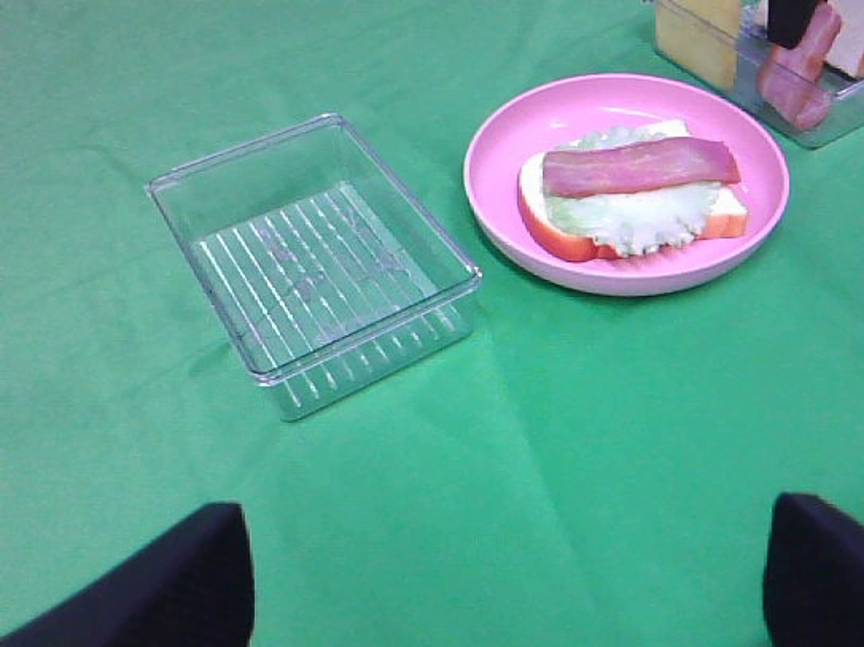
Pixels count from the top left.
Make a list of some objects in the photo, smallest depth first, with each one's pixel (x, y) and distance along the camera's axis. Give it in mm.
- white bread slice: [727, 218]; 496 mm
- clear plastic container: [325, 275]; 499 mm
- bacon slice: [654, 164]; 512 mm
- bacon slice: [788, 78]; 551 mm
- pink plate: [540, 118]; 572 mm

